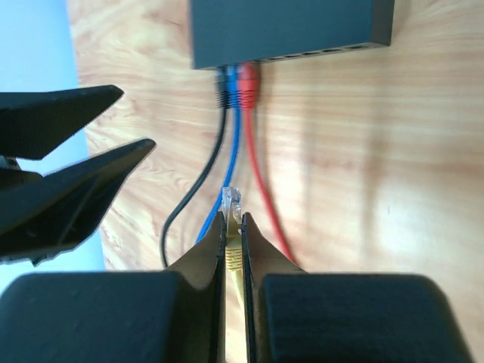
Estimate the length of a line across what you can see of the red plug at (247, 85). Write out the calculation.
True span ≈ 1.6 cm
Endpoints: (237, 85), (258, 85)
Apparent span = 258 - 237 = 21 px
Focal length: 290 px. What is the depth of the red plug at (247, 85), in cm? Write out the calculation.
Distance = focal length × true span / apparent span = 290 × 1.6 / 21 = 22.1 cm
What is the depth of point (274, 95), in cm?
22.5
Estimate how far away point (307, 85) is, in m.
0.201
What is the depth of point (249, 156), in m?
0.261
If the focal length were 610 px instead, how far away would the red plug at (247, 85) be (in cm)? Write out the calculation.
Distance = focal length × true span / apparent span = 610 × 1.6 / 21 = 46.5 cm
